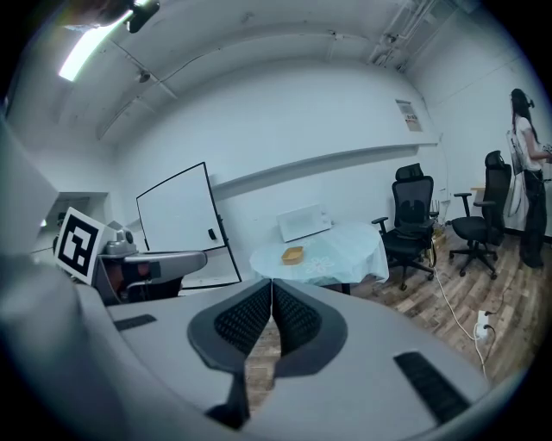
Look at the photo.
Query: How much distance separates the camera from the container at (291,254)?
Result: Estimated at 83.0 centimetres.
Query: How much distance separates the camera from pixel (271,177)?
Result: Estimated at 145.9 centimetres.
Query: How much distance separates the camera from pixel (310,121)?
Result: Estimated at 123.0 centimetres.
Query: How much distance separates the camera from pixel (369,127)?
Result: Estimated at 119.0 centimetres.
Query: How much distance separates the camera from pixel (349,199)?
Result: Estimated at 143.8 centimetres.
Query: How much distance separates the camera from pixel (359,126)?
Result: Estimated at 120.0 centimetres.
